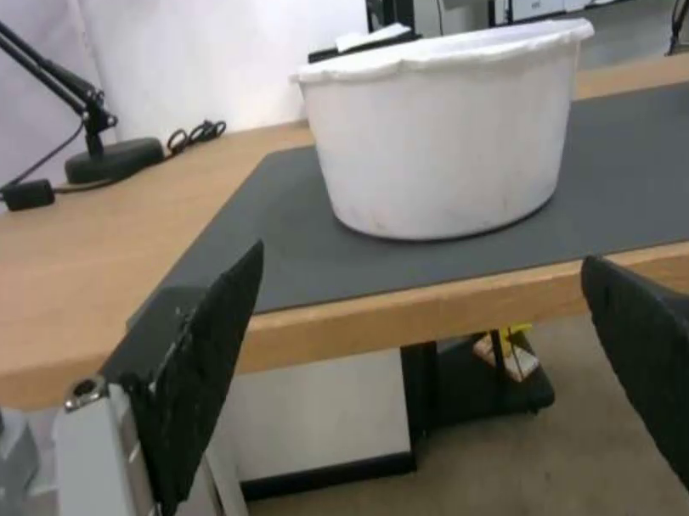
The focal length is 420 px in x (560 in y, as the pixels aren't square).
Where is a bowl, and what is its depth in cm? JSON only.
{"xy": [445, 126], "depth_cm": 25.8}
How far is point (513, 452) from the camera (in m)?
1.198
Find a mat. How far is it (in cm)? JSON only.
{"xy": [661, 164], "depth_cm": 36.2}
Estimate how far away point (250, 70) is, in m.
0.820
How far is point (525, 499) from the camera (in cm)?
108.4
